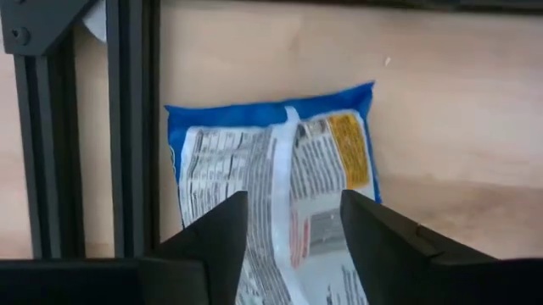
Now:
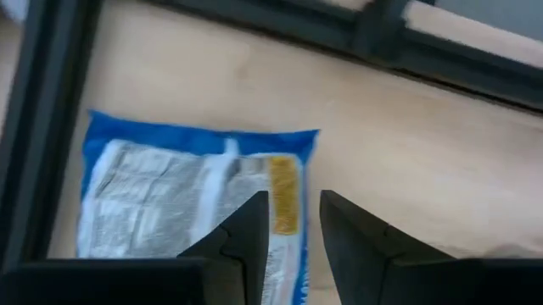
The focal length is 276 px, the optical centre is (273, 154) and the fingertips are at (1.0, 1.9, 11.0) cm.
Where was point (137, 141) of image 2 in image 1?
[210, 125]
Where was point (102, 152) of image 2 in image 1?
[183, 139]
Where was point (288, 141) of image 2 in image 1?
[344, 99]
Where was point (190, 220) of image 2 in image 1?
[269, 186]
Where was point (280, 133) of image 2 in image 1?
[336, 92]
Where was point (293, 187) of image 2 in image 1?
[357, 141]
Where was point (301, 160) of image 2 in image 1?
[360, 113]
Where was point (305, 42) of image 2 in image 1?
[358, 0]
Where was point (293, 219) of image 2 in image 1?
[364, 169]
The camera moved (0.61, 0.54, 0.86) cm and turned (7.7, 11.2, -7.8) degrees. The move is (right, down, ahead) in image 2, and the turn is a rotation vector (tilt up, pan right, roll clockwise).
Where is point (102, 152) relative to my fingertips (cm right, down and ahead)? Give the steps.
Match in image 1: (183, 139)
Lens distortion: small, but there's too little parallax to triangulate reliably
Depth by eye ≈ 13.2 cm
Right of the camera = (x - centre x) * depth / focal length = (102 - 273) * 13.2 / 276 = -8.2 cm
Down from the camera = (y - centre y) * depth / focal length = (152 - 154) * 13.2 / 276 = -0.1 cm
Offset = (right, down, depth) - fingertips = (-8.2, -0.1, 13.2) - (1.0, 1.9, 11.0) = (-9.2, -2.0, 2.2) cm
If I closed now, would that point be between the fingertips? no
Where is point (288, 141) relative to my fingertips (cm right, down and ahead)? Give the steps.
Match in image 1: (344, 99)
Lens distortion: small
Without the rotation = (344, 99) rotated by (-7.7, -11.2, 7.8) degrees = (292, 144)
Parallax in x = 292 - 288 = 4 px, too small to triangulate
Depth by eye ≈ 13.9 cm
Right of the camera = (x - centre x) * depth / focal length = (288 - 273) * 13.9 / 276 = 0.8 cm
Down from the camera = (y - centre y) * depth / focal length = (141 - 154) * 13.9 / 276 = -0.7 cm
Offset = (right, down, depth) - fingertips = (0.8, -0.7, 13.9) - (1.0, 1.9, 11.0) = (-0.2, -2.6, 2.9) cm
If I closed now, would that point be between the fingertips? no
